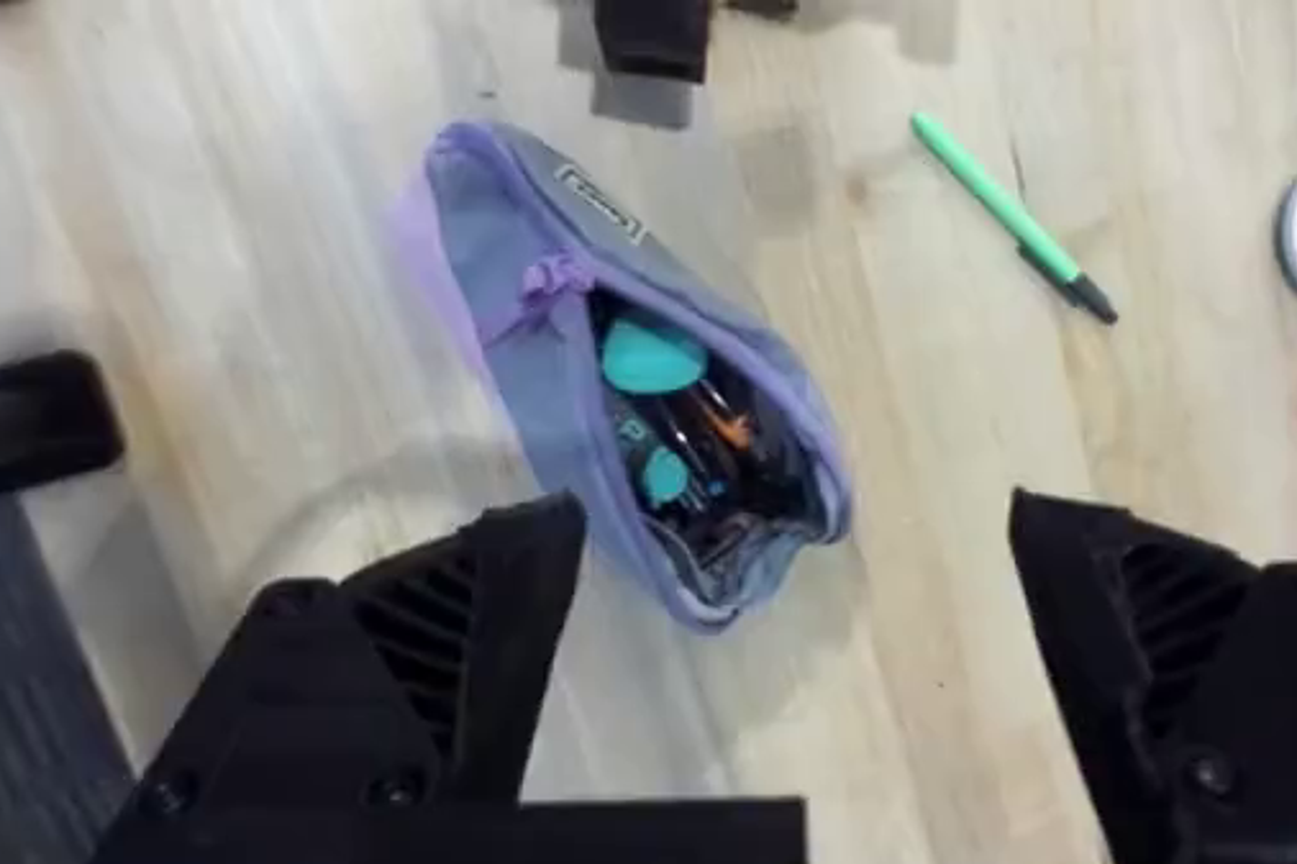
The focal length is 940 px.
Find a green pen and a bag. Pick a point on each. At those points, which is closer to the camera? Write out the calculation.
Green pen: at (1049, 257), depth ≈ 46.1 cm
Bag: at (554, 283), depth ≈ 31.2 cm
Depths: 31.2 < 46.1
Answer: bag
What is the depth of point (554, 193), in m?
0.322
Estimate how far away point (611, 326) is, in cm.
37.1
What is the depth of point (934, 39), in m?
0.444
